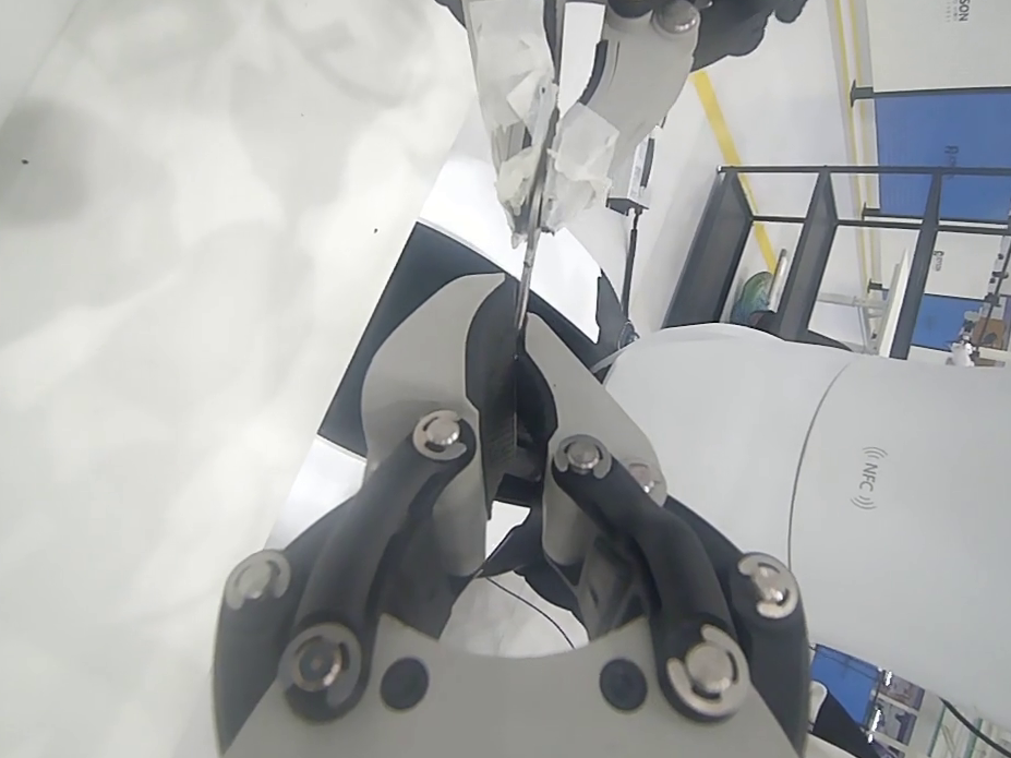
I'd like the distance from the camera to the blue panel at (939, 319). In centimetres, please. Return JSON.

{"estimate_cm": 323.0}

